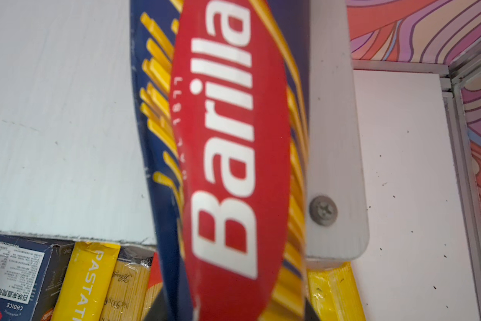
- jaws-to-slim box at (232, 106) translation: 0 cm right, 7 cm up and 0 cm back.
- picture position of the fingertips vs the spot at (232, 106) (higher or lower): Lower.
